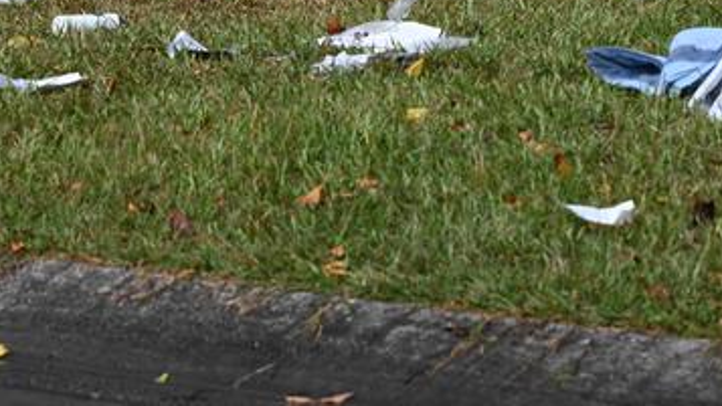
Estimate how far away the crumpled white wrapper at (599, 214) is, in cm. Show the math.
Edges: (566, 210), (636, 206)
Physical span ≈ 14.2 cm
Span in the image = sqrt((636 - 566)^2 + (210 - 206)^2) = 70 px
Focal length ≈ 5370 px
Depth = focal length * physical span / span in the image = 5370 * 14.2 / 70 = 1089.3 cm
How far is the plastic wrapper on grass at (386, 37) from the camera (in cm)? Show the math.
Edges: (322, 39), (470, 39)
Physical span ≈ 37.8 cm
Span in the image = 470 - 322 = 148 px
Depth = focal length * physical span / span in the image = 5370 * 37.8 / 148 = 1371.5 cm
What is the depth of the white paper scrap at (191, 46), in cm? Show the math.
Edges: (166, 50), (210, 49)
Physical span ≈ 11.2 cm
Span in the image = sqrt((210 - 166)^2 + (50 - 49)^2) = 44 px
Depth = focal length * physical span / span in the image = 5370 * 11.2 / 44 = 1366.9 cm
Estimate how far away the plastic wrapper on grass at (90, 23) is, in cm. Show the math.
Edges: (50, 26), (121, 20)
Physical span ≈ 18.9 cm
Span in the image = sqrt((121 - 50)^2 + (26 - 20)^2) = 71 px
Depth = focal length * physical span / span in the image = 5370 * 18.9 / 71 = 1429.5 cm
